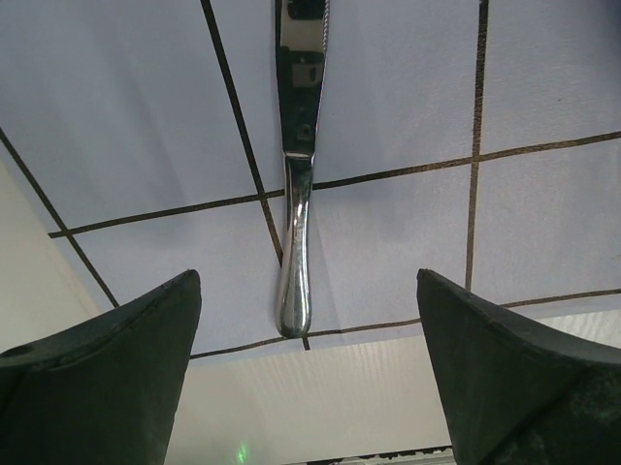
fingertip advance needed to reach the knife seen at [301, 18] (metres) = 0.042
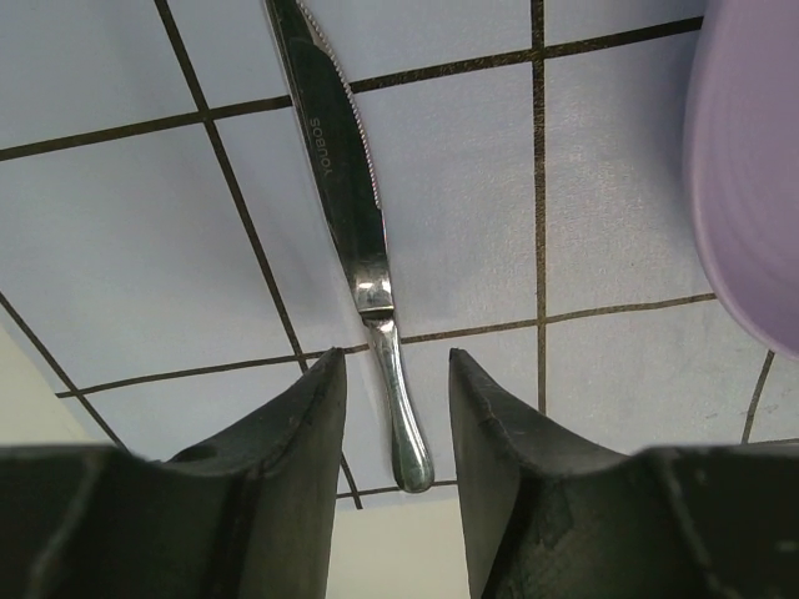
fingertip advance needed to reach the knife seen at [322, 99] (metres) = 0.033
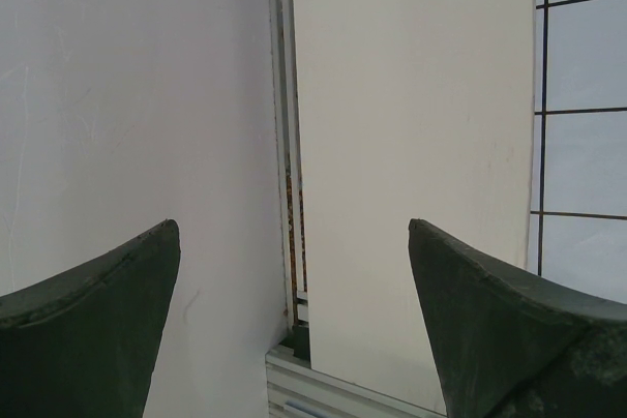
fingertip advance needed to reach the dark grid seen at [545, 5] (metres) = 0.221
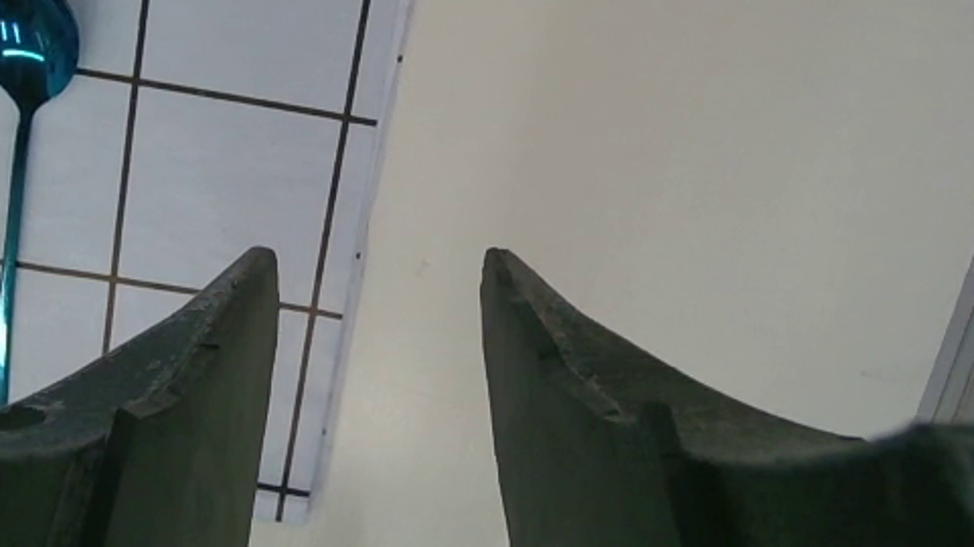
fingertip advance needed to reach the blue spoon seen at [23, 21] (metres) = 0.132
